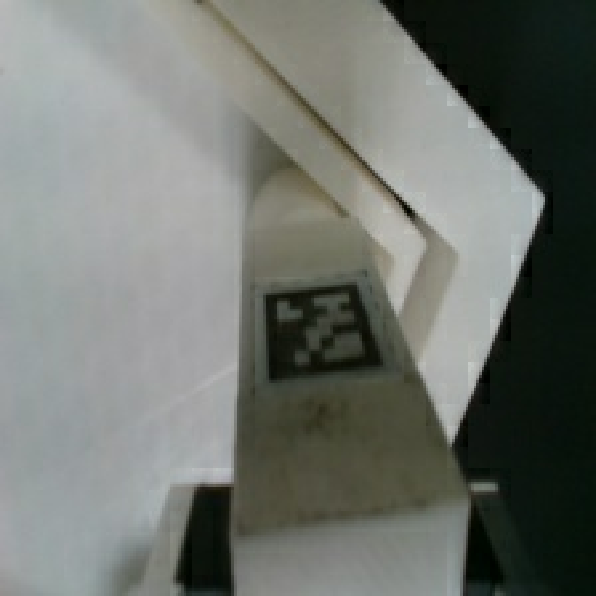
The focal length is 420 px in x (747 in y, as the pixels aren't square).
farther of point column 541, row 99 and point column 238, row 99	Point column 541, row 99
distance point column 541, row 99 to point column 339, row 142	8 cm
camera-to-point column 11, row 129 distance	12 cm
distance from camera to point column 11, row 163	12 cm
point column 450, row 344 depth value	13 cm
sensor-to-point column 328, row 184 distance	11 cm
